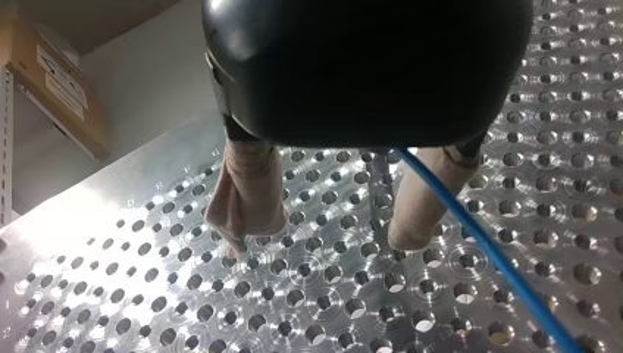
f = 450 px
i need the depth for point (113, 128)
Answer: Around 159 cm
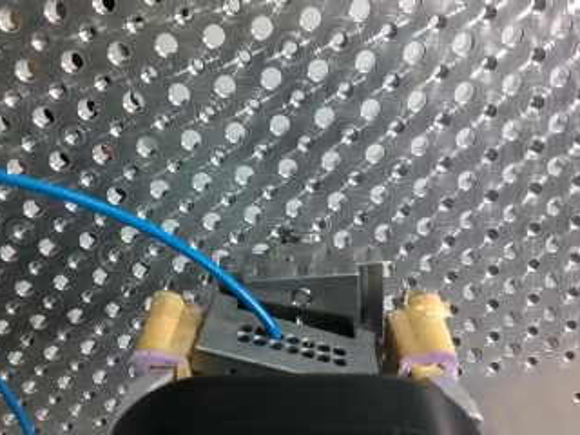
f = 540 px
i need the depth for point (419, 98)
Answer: Around 24 cm
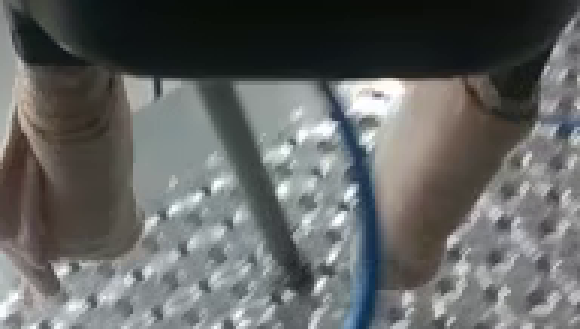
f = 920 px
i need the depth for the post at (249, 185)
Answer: Around 29 cm
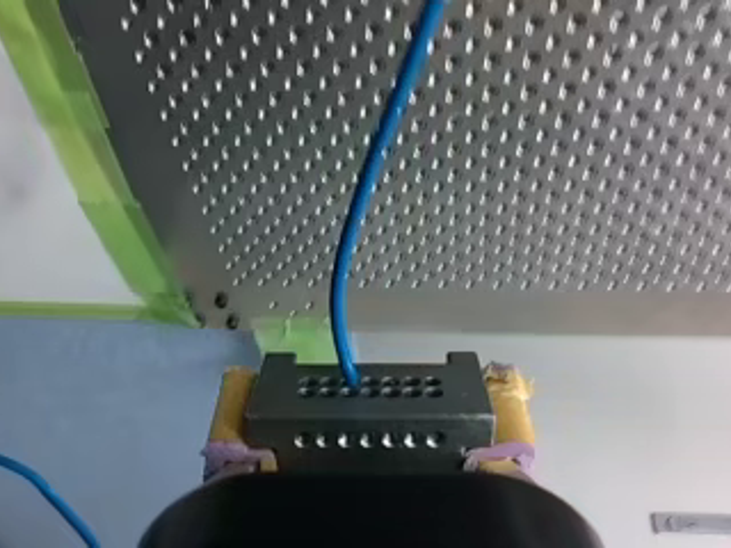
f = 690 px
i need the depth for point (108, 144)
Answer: Around 42 cm
